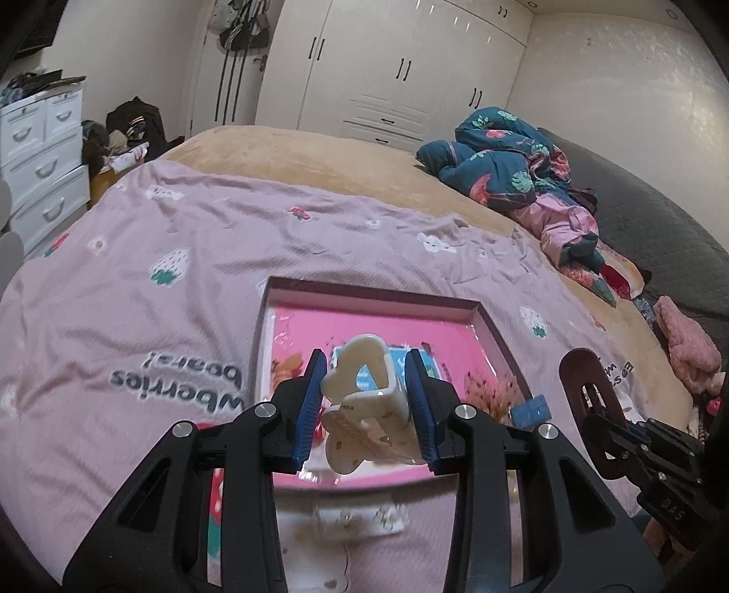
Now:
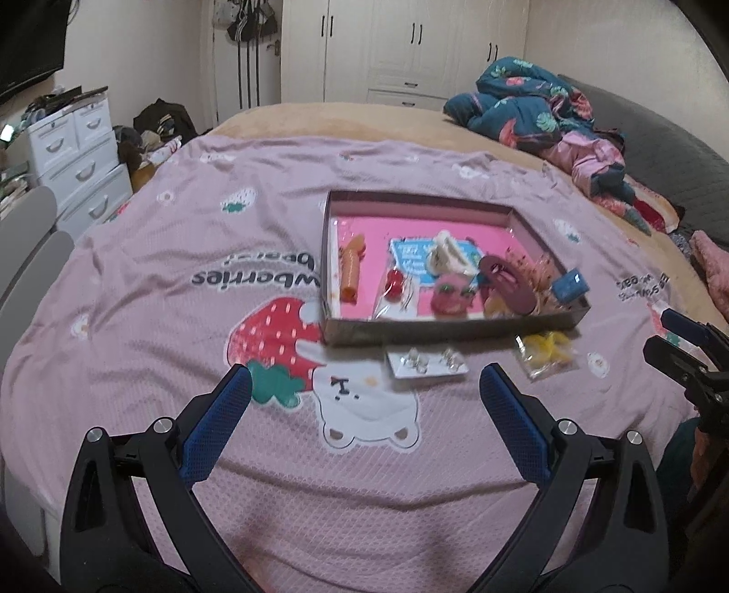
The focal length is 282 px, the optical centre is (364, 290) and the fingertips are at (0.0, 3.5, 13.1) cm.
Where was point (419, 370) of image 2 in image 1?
[350, 531]
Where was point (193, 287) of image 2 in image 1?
[112, 388]
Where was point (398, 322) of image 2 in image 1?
[330, 487]
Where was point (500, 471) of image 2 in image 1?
out of view
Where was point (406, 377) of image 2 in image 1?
[336, 538]
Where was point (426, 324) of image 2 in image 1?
[361, 487]
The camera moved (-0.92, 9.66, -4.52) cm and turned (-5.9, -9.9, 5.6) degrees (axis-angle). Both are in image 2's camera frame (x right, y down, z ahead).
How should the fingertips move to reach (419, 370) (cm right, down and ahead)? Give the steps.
Match in image 1: (350, 531)
Lens distortion: too large to triangulate
Depth ≈ 20.8 cm
Right of the camera ≈ 4.3 cm
Down from the camera ≈ 6.1 cm
Offset = (right, down, depth) - fingertips = (4.3, 6.1, 20.8) - (0.0, 3.5, 13.1) = (4.3, 2.6, 7.7) cm
Between the fingers? no
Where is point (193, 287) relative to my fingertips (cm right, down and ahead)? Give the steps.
Match in image 1: (112, 388)
Lens distortion: too large to triangulate
Depth ≈ 26.4 cm
Right of the camera ≈ -18.5 cm
Down from the camera ≈ -0.4 cm
Offset = (right, down, depth) - fingertips = (-18.5, -0.4, 26.4) - (0.0, 3.5, 13.1) = (-18.5, -3.9, 13.3) cm
Between the fingers? no
